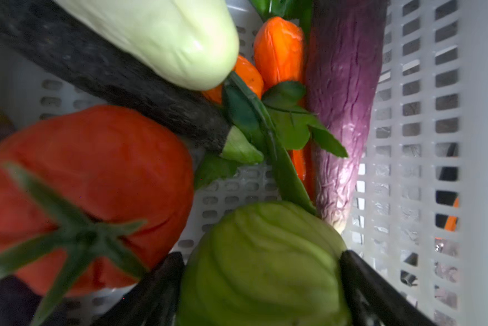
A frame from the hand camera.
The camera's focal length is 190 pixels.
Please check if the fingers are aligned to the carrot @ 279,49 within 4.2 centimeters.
No
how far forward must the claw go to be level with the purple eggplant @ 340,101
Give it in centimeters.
4.0
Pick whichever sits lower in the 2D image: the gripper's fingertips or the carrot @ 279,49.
The gripper's fingertips
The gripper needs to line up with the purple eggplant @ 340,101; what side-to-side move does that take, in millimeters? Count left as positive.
-43
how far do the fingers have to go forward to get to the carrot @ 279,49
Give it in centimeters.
6.3
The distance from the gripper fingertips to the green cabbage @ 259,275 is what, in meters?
0.025
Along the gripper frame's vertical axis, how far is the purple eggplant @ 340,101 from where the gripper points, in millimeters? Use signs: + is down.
-68
